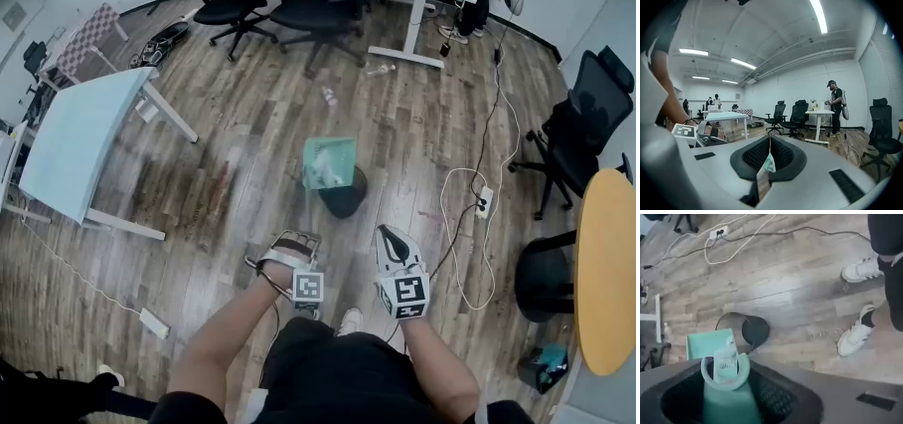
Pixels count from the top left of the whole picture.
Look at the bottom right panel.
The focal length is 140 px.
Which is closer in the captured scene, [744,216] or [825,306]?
[825,306]

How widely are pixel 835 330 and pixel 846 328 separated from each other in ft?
0.172

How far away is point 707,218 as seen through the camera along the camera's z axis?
104.2 cm

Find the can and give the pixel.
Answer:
[748,328]

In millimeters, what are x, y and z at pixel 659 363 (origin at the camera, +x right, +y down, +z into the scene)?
(-1117, 535, 1154)

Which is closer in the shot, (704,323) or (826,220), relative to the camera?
(826,220)

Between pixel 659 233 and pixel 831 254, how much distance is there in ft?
7.791

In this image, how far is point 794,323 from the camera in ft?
2.728

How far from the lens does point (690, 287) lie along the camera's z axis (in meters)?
1.119

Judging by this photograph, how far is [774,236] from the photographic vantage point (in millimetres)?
839

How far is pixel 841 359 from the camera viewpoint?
75.8 centimetres

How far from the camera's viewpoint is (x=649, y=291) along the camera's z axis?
4.766 feet

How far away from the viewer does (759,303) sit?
894 millimetres

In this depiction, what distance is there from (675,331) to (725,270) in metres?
0.837

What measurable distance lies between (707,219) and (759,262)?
0.800 meters

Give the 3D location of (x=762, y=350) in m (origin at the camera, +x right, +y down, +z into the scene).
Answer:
(-0.050, 0.198, 0.900)

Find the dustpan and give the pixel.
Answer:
(708, 342)

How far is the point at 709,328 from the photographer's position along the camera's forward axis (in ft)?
3.413
